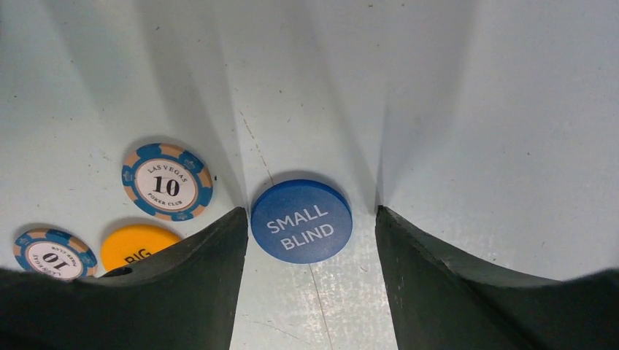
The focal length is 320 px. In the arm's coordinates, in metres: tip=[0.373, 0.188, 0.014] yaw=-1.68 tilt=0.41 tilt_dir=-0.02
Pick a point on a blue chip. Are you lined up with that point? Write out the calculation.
Blue chip: at (301, 218)
Going straight down, the gripper lands at: (310, 212)
Error right in the picture ≈ -0.004 m
Error up in the picture ≈ 0.000 m
Picture right, in the arm's axes = (cos(yaw), sin(yaw)) = (cos(-1.68), sin(-1.68)) = (-0.109, -0.994)
Picture up, in the arm's axes = (-sin(yaw), cos(yaw)) = (0.994, -0.109)
Move = error right * picture right + error up * picture up = -0.004 * (-0.109, -0.994) + 0.000 * (0.994, -0.109) = (0.000, 0.004) m
Target = tip + move = (0.373, 0.188) + (0.000, 0.004) = (0.373, 0.192) m
Distance to move = sqrt(0.000^2 + 0.004^2) = 0.004 m
Lined up (within 0.02 m)? 0.004 < 0.02, so yes
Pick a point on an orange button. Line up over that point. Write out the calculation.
Orange button: at (134, 242)
Going straight down, the gripper lands at: (310, 212)
Error right in the picture ≈ -0.090 m
Error up in the picture ≈ -0.018 m
Picture right, in the arm's axes = (cos(yaw), sin(yaw)) = (cos(-1.68), sin(-1.68)) = (-0.109, -0.994)
Picture up, in the arm's axes = (-sin(yaw), cos(yaw)) = (0.994, -0.109)
Move = error right * picture right + error up * picture up = -0.090 * (-0.109, -0.994) + (-0.018) * (0.994, -0.109) = (-0.008, 0.091) m
Target = tip + move = (0.373, 0.188) + (-0.008, 0.091) = (0.365, 0.279) m
Distance to move = sqrt((-0.008)^2 + 0.091^2) = 0.091 m
Lined up to begin with (within 0.02 m)? 0.091 >= 0.02, so no
